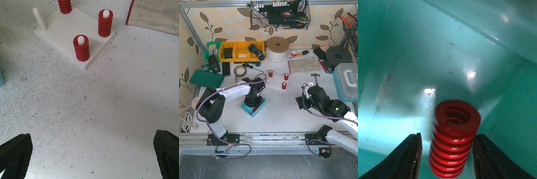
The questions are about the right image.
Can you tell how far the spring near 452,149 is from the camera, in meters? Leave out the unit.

0.088

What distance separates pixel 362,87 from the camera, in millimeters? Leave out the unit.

96

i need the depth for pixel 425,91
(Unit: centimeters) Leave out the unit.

10.1

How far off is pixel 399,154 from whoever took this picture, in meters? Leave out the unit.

0.067

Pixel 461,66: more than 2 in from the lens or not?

yep

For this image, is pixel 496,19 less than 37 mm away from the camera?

nope

